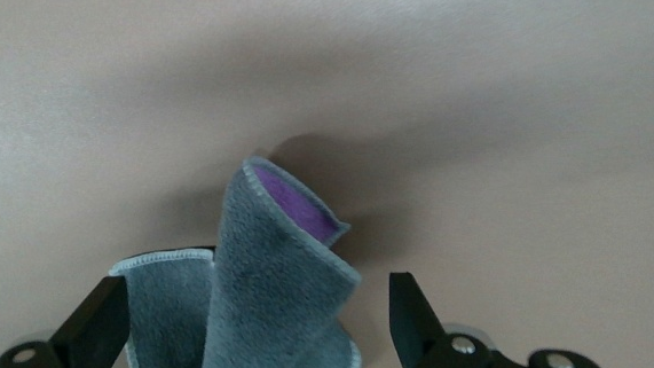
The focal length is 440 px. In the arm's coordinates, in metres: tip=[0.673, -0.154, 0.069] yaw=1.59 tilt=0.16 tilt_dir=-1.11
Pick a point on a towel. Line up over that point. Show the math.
Towel: at (239, 320)
Spot straight below the gripper: (272, 248)
Error right in the image ≈ -0.016 m
Error up in the image ≈ -0.035 m
Image right, in the arm's axes = (cos(yaw), sin(yaw)) = (cos(1.59), sin(1.59)) = (-0.019, 1.000)
Image up, in the arm's axes = (-sin(yaw), cos(yaw)) = (-1.000, -0.019)
Move = error right × image right + error up × image up = -0.016 × (-0.019, 1.000) + (-0.035) × (-1.000, -0.019) = (0.035, -0.015) m
Goal = tip + move = (0.673, -0.154) + (0.035, -0.015) = (0.708, -0.169) m
Length of the move = √(0.035² + (-0.015)²) = 0.038 m
Lined up to begin with (within 0.02 m)? 0.038 ≥ 0.02, so no
